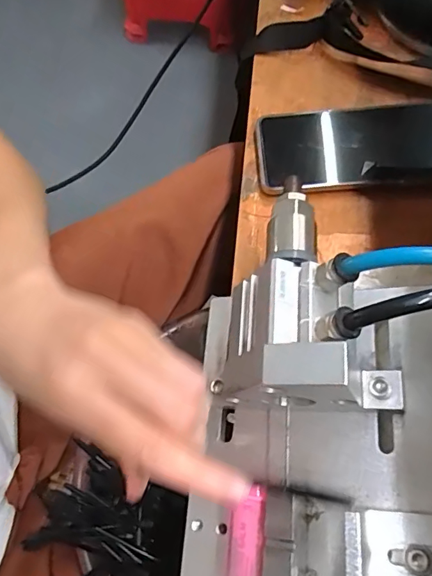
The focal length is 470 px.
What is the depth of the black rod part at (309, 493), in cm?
18.4
